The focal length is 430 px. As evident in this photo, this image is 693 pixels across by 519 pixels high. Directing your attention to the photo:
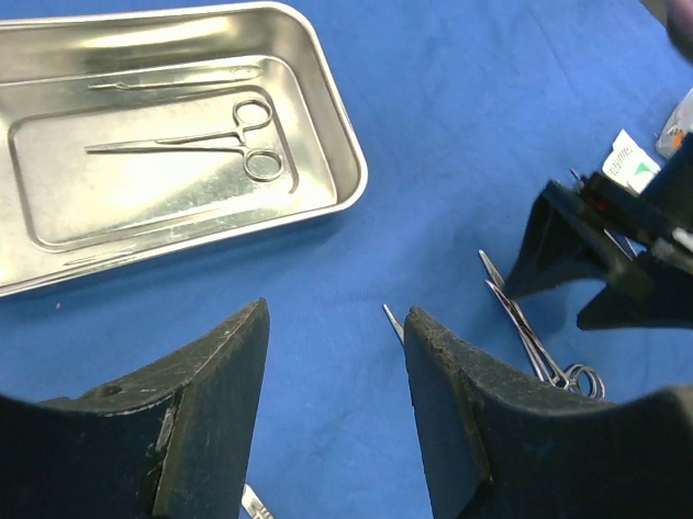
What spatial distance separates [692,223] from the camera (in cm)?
21.1

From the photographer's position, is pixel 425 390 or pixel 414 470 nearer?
pixel 425 390

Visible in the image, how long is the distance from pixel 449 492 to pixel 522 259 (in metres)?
0.234

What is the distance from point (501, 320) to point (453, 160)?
132 mm

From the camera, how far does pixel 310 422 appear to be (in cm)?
26.7

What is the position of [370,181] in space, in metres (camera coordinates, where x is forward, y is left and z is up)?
(0.326, -0.018, 0.059)

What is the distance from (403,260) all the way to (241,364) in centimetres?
21.6

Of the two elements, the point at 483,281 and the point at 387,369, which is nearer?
the point at 387,369

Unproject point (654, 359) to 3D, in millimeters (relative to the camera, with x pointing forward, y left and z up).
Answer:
(353, -252, -82)

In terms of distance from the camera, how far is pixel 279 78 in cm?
33.0

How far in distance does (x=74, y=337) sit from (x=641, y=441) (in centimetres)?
28.0

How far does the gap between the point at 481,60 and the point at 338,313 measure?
26.9cm

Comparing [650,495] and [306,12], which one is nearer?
[650,495]

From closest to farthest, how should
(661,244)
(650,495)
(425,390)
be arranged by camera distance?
(650,495) < (425,390) < (661,244)

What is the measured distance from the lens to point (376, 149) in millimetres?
335

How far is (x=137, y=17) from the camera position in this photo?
0.852 feet

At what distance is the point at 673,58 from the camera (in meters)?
0.464

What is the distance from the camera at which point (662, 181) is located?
222mm

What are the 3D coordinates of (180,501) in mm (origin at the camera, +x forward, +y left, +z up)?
(73, 29, -42)

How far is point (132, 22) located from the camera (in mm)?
263

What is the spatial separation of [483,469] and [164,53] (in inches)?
12.85

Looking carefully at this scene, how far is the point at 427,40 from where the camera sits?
1.244 ft

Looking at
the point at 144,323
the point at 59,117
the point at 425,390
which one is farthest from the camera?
the point at 59,117
